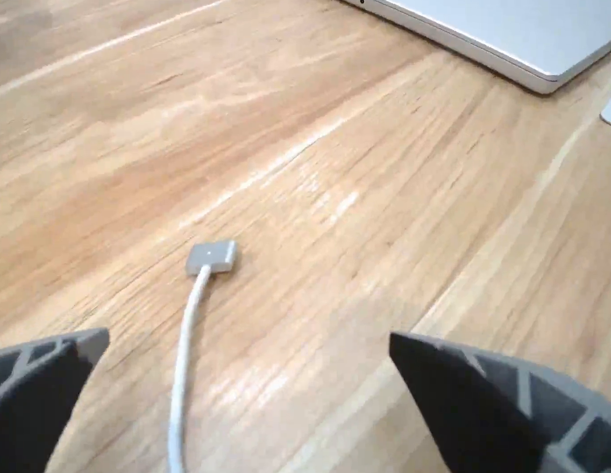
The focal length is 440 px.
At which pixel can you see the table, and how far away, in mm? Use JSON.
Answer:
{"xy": [299, 297], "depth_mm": 156}

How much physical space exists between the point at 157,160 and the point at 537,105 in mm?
213

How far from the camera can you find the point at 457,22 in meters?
0.278

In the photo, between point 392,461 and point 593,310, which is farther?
point 593,310

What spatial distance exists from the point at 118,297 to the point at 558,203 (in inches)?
7.52

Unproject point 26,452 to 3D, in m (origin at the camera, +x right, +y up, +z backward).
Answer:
(-0.050, -0.041, -0.070)

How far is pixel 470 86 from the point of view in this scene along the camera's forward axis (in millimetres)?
256

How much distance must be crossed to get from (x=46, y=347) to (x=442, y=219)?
0.153 meters

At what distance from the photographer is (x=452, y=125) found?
22.9 centimetres

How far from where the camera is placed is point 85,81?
0.241 meters

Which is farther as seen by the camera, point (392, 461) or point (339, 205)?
point (339, 205)

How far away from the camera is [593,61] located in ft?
0.902

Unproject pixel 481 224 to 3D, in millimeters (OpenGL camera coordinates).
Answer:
(74, 5, -185)

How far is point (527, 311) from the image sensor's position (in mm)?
159

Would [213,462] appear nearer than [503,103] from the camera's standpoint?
Yes

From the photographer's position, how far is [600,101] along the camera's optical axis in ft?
0.848

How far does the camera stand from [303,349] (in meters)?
0.143

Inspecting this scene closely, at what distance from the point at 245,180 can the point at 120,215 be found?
2.25 inches
